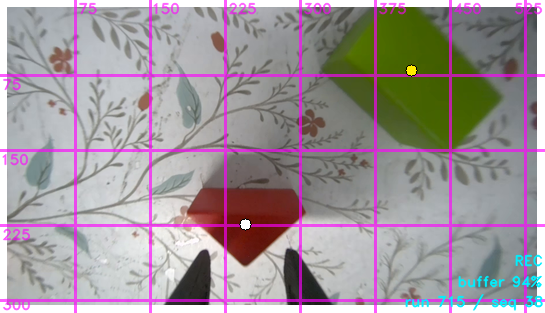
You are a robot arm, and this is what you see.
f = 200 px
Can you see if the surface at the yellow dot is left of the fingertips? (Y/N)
N
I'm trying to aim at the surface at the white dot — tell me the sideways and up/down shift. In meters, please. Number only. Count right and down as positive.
(-0.003, -0.019)
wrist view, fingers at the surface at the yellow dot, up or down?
up
